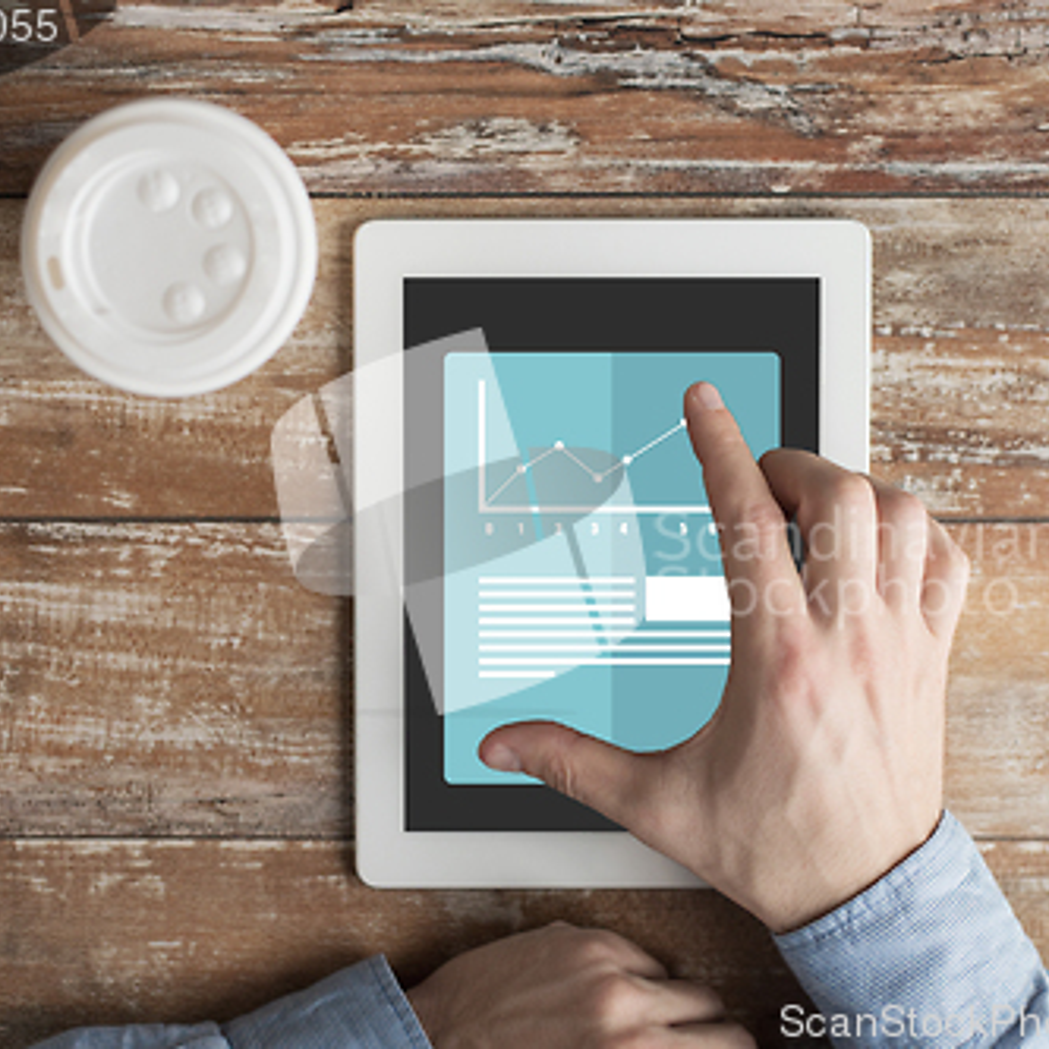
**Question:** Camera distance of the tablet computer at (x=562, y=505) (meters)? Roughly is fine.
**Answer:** 0.43 m.

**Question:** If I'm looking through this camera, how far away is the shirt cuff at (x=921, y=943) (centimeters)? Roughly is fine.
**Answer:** 38 cm.

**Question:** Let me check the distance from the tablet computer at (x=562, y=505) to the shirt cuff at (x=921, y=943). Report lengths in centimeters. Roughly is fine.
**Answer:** 19 cm.

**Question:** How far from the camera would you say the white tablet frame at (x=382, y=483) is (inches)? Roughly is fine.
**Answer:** 17 in.

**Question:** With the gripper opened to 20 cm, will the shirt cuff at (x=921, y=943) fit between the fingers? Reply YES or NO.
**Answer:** YES.

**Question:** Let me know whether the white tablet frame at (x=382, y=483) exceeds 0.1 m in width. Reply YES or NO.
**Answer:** YES.

